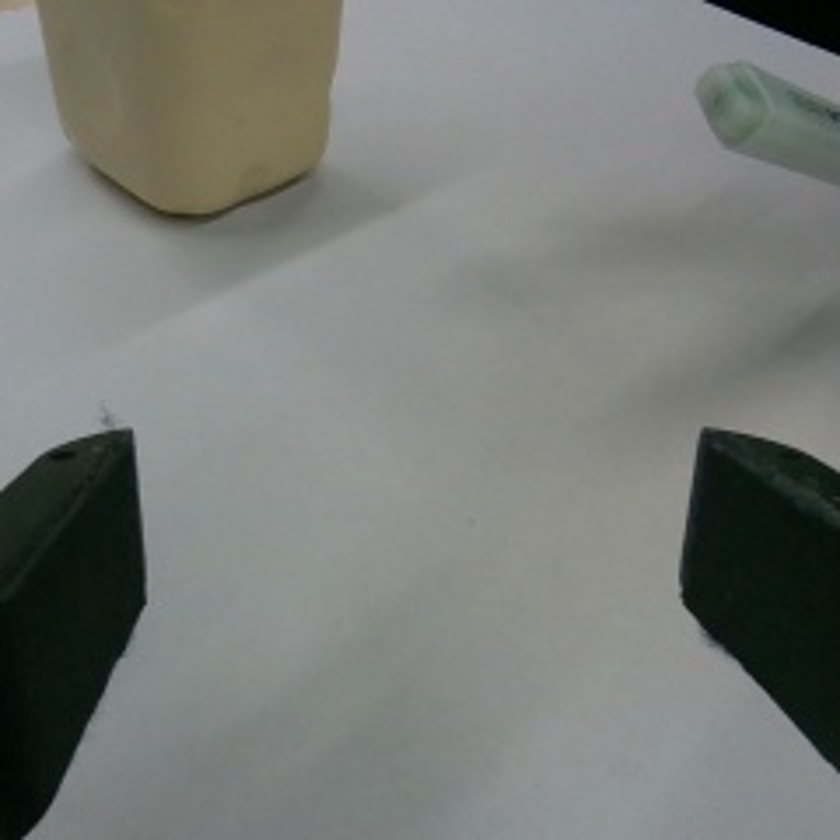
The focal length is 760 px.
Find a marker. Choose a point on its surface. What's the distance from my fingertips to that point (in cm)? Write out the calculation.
Where the fingertips would meet: at (418, 470), depth ~ 11.4 cm
Marker: at (771, 120), depth ~ 19.9 cm
Ahead = object depth - fingertip depth = 19.9 - 11.4 = 8.5 cm
Right of the fingertips ~ 10.1 cm
Down from the fingertips ~ -8.7 cm
Distance = sqrt(ahead**2 + right**2 + down**2) = sqrt(8.5**2 + 10.1**2 + (-8.7)**2) = 15.8 cm
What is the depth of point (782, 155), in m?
0.209
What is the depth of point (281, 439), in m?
0.214
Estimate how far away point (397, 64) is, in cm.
39.3
